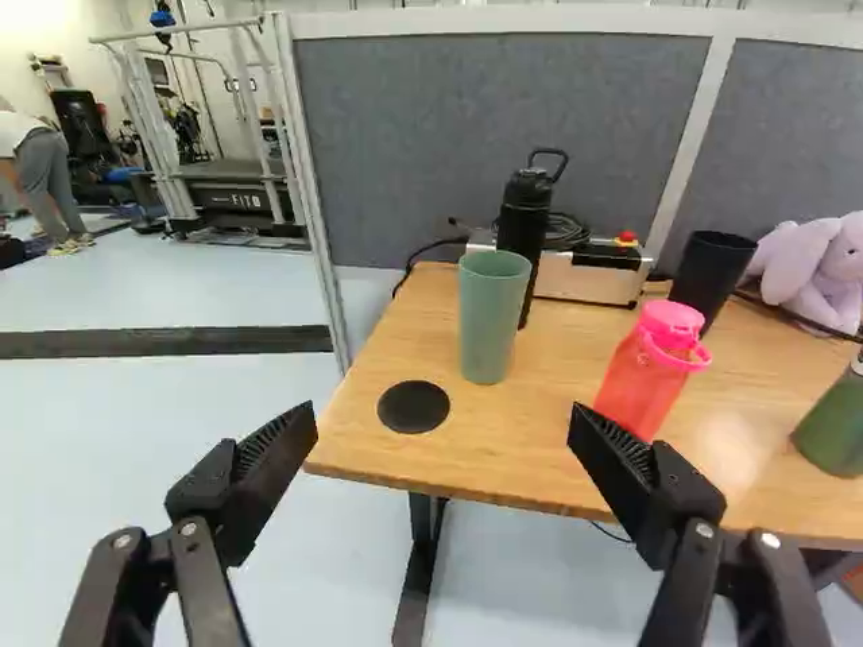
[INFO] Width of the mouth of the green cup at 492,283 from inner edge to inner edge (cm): 8.5
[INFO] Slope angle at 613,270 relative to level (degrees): 86
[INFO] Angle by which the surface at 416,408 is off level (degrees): 0
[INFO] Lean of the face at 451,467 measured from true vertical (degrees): 90
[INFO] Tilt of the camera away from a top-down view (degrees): 58
